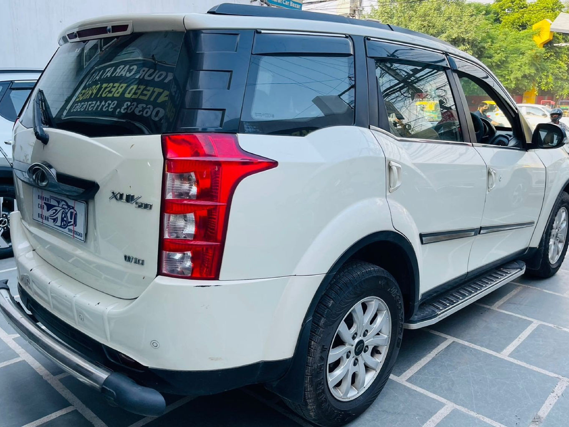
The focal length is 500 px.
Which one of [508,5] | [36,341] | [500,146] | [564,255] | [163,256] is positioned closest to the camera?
[163,256]

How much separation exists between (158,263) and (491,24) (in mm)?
43144

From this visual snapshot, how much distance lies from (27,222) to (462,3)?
3884 cm

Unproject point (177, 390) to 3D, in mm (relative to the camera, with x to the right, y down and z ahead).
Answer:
(-397, 658, 1863)

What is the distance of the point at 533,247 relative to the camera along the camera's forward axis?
4240 millimetres

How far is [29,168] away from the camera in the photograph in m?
2.34

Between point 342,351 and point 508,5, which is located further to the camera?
point 508,5

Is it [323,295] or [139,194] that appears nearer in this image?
[139,194]

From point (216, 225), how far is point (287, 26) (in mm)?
936

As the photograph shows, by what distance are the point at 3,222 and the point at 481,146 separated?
14.0ft

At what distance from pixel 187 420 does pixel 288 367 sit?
729 millimetres

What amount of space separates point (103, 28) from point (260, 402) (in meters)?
1.94

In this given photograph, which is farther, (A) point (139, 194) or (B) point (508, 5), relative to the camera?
(B) point (508, 5)

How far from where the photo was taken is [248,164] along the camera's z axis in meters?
1.79

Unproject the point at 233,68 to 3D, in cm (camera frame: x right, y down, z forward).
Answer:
(-19, -54, 188)

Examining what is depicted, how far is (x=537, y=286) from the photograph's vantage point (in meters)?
4.63

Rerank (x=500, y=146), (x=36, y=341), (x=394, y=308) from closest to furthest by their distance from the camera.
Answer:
(x=36, y=341)
(x=394, y=308)
(x=500, y=146)

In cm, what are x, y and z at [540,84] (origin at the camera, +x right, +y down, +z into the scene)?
(1863, -938, 3652)

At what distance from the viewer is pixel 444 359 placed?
315 cm

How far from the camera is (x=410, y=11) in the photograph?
35.7 m

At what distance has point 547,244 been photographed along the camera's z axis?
4396mm

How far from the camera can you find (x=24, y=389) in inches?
105

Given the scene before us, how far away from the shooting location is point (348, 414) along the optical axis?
2367 mm
